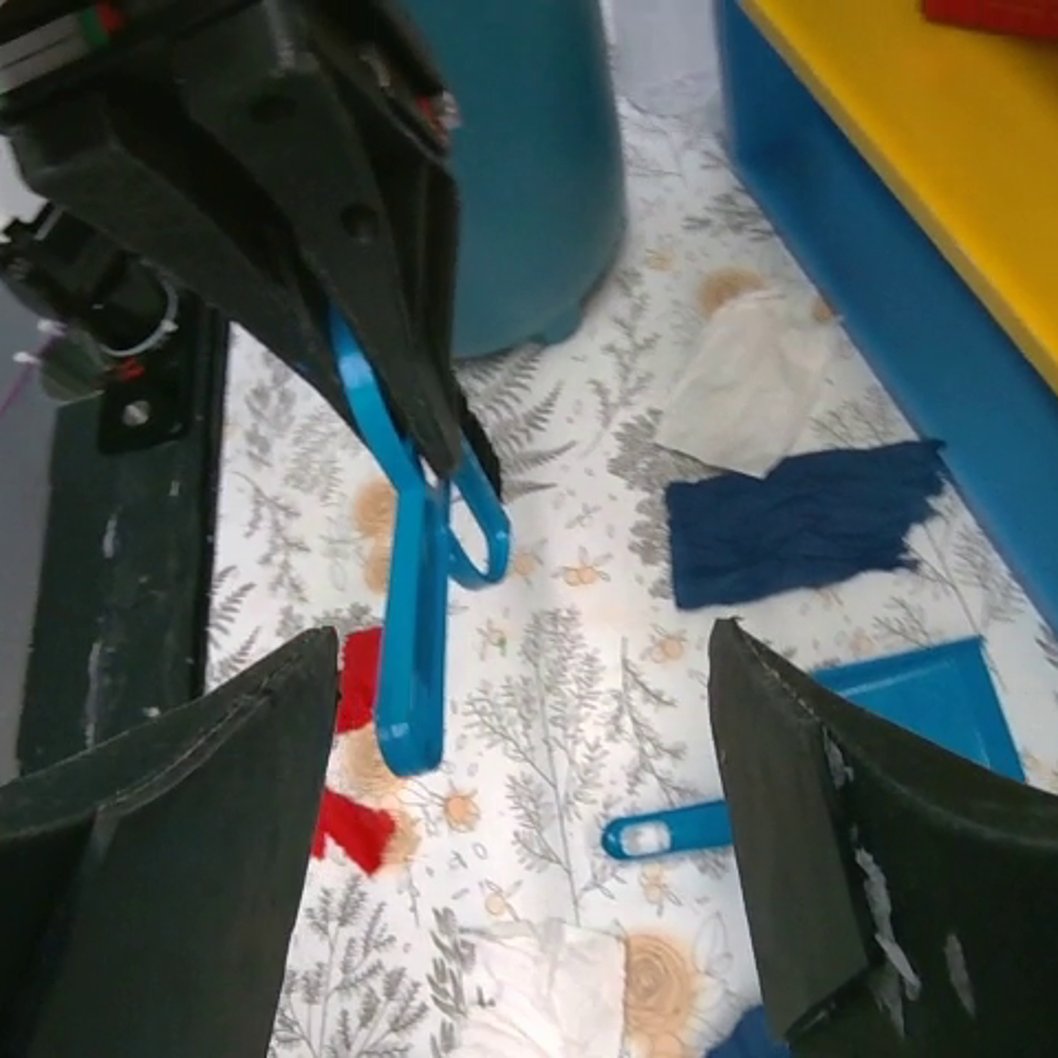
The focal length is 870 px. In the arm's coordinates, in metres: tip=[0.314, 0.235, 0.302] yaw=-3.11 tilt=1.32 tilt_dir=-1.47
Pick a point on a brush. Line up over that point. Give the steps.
Brush: at (411, 574)
Spot straight below the gripper: (685, 830)
Error right in the image: about -0.035 m
Error up in the image: about 0.031 m
Image right, in the arm's axes = (cos(yaw), sin(yaw)) = (cos(-3.11), sin(-3.11)) = (-1.000, -0.032)
Image up, in the arm's axes = (-sin(yaw), cos(yaw)) = (0.032, -1.000)
Move = error right * image right + error up * image up = -0.035 * (-1.000, -0.032) + 0.031 * (0.032, -1.000) = (0.036, -0.030) m
Target = tip + move = (0.314, 0.235) + (0.036, -0.030) = (0.350, 0.205) m
Length of the move = sqrt(0.036^2 + (-0.030)^2) = 0.047 m
Already lined up (within 0.02 m)? 0.047 >= 0.02, so no
